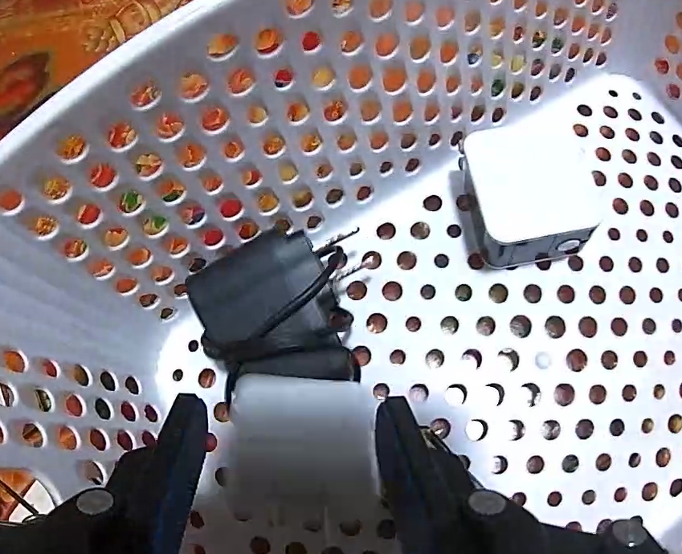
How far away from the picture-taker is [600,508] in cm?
15.1

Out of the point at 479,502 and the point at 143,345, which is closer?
the point at 479,502

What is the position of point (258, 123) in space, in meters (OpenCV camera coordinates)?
(-0.024, -0.047, 0.143)

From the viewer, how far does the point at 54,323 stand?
0.139 meters

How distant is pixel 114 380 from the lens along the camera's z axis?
0.545 ft

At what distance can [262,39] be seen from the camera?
4.72 inches

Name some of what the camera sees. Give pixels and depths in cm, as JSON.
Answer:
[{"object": "black adapter", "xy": [264, 297], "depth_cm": 16.5}, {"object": "white charger", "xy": [299, 441], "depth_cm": 14.4}]

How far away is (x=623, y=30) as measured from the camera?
0.604ft

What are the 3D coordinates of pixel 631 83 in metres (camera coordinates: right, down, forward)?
(0.150, -0.097, 0.206)

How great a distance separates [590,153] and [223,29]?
16.5 centimetres

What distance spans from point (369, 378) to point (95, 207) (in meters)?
0.113

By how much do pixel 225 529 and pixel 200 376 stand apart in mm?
63

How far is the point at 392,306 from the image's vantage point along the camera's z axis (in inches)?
7.45

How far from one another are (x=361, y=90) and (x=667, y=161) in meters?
0.151

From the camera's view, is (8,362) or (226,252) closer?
(8,362)

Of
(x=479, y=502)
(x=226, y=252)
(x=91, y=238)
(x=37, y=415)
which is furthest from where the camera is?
(x=226, y=252)

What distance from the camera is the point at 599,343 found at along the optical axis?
0.172 meters

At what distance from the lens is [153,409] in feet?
0.597
